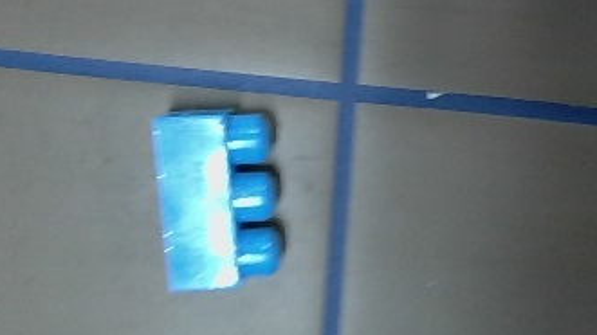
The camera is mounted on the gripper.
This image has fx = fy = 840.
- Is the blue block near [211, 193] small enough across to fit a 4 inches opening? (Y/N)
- Y
